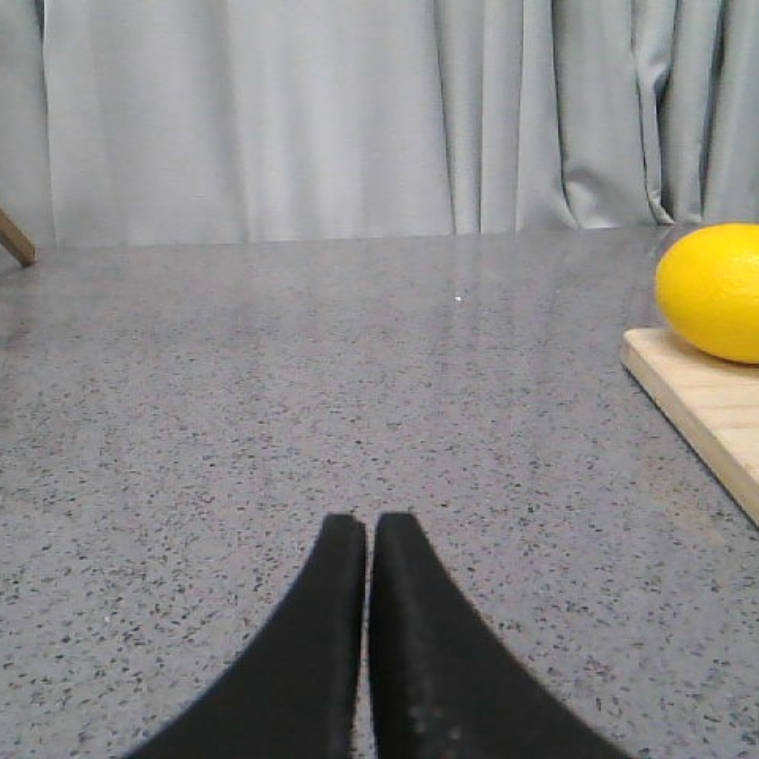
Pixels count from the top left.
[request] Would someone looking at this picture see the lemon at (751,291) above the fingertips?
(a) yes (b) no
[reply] a
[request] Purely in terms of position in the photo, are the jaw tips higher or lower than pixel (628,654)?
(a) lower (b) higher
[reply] b
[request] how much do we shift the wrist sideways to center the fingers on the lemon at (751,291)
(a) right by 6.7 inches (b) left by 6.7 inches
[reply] a
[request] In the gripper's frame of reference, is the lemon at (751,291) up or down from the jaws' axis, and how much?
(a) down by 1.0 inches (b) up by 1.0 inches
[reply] a
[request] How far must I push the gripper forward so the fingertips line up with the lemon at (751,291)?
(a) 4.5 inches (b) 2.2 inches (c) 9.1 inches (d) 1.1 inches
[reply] c
